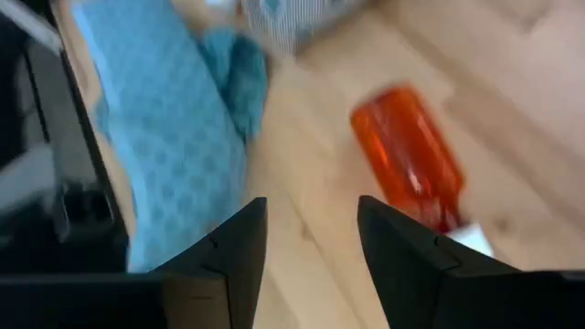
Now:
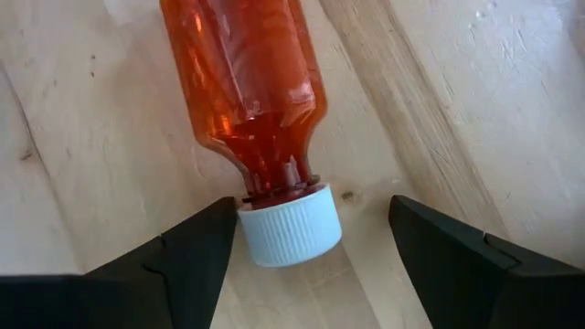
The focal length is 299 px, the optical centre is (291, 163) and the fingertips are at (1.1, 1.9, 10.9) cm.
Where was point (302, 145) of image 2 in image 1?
[455, 203]
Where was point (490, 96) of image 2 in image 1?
out of view
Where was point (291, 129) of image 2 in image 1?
[444, 194]
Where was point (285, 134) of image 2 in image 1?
[441, 198]
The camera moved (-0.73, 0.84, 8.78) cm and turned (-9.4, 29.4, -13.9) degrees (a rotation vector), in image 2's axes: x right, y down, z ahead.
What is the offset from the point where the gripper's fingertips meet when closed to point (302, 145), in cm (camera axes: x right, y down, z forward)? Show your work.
Match in image 1: (455, 203)
Lens distortion: small
With the camera's turn undone = (455, 203) rotated by (9.4, -29.4, 13.9) degrees = (281, 167)
Shift in y = 167 − 145 = 22 px
Pixels from centre = 167 − 163 = 4 px
Depth = (focal length × move down − pixels from centre × move ahead) / shift = (299 × 0.84 − 4 × 8.78) / 22 = (251.16 − 35.12) / 22 = 216.04 / 22 = 9.8 cm
Right of the camera = (x − centre x) × depth / focal length = (302 − 291) × 9.8 / 299 = 0.4 cm
Down from the camera = (y − centre y) × depth / focal length = (145 − 163) × 9.8 / 299 = -0.6 cm
From the fingertips = (right, down, depth) − fingertips = (0.4, -0.6, 9.8) − (1.1, 1.9, 10.9) = (-0.7, -2.5, -1.1) cm
Between the fingers? no
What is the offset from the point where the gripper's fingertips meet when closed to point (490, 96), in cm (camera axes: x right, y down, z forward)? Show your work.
Match in image 1: out of view, so can't triangulate
Depth by eye ≈ 11.5 cm
Right of the camera = (x − centre x) × depth / focal length = (490 − 291) × 11.5 / 299 = 7.7 cm
Down from the camera = (y − centre y) × depth / focal length = (96 − 163) × 11.5 / 299 = -2.6 cm
From the fingertips = (right, down, depth) − fingertips = (7.7, -2.6, 11.5) − (1.1, 1.9, 10.9) = (6.6, -4.5, 0.6) cm
Between the fingers? no
